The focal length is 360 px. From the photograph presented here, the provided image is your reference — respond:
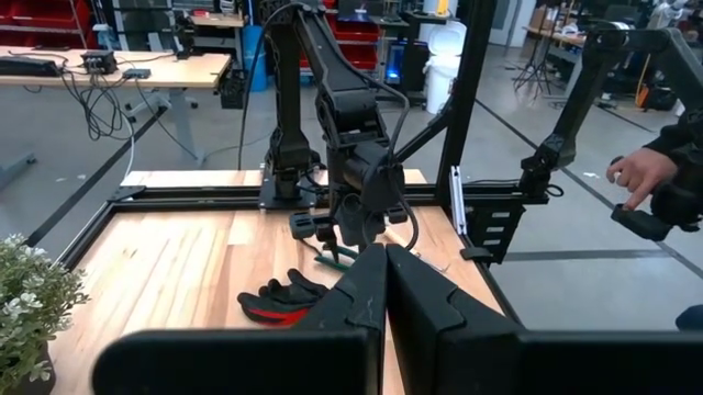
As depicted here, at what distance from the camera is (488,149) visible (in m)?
3.401

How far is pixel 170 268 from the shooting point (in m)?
0.624

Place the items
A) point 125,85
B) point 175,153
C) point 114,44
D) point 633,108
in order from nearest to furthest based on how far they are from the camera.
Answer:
point 125,85 < point 175,153 < point 114,44 < point 633,108

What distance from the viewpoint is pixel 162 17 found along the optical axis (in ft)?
10.333

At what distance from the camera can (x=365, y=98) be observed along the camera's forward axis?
475 millimetres

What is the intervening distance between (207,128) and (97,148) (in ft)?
2.879

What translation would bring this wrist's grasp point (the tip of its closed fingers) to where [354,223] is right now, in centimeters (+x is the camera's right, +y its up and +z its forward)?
(-1.0, -1.2, 38.7)

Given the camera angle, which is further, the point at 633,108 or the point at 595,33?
the point at 633,108

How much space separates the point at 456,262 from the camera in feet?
2.264

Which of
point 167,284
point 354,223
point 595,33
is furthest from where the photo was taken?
point 595,33

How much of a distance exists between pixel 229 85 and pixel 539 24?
16.451 ft

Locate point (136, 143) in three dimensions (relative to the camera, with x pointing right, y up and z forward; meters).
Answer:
(-1.821, 0.484, 2.953)

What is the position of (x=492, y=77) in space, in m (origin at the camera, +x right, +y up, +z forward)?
(2.074, 1.857, 5.309)

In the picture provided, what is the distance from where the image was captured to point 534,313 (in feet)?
5.562

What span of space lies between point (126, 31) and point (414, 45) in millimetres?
2838

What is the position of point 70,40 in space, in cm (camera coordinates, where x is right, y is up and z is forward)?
(-308.7, 175.5, 383.2)

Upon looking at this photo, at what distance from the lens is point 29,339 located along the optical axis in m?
0.353

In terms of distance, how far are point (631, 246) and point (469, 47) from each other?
2.248m

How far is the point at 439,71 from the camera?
3790mm

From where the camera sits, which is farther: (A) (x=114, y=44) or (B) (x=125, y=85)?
(A) (x=114, y=44)

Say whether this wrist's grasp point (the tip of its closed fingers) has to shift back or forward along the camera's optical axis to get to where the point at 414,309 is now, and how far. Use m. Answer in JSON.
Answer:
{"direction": "back", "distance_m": 0.037}

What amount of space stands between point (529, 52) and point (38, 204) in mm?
6197

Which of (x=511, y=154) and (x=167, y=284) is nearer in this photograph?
(x=167, y=284)

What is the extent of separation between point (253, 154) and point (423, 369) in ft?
9.706

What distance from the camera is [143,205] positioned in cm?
75.8

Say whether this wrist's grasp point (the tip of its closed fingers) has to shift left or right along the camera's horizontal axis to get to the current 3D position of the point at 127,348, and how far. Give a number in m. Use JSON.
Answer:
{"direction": "left", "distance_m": 0.032}

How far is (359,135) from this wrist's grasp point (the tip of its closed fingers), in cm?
38.1
